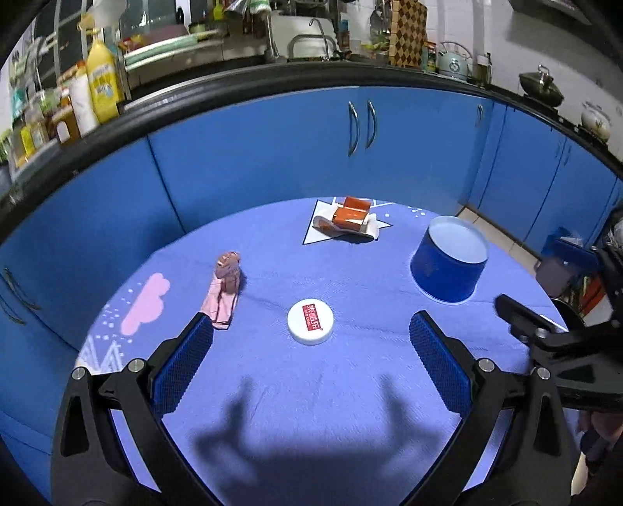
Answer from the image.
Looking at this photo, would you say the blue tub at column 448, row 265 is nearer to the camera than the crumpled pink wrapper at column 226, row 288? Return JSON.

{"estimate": true}

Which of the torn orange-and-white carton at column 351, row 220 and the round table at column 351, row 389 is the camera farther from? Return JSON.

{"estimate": "torn orange-and-white carton"}

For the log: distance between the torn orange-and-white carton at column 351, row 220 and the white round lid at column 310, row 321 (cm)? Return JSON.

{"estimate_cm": 12.0}

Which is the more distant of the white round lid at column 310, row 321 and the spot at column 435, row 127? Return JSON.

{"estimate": "spot at column 435, row 127"}

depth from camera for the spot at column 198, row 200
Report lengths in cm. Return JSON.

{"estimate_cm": 33.3}

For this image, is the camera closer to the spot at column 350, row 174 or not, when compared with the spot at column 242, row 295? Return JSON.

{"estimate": false}

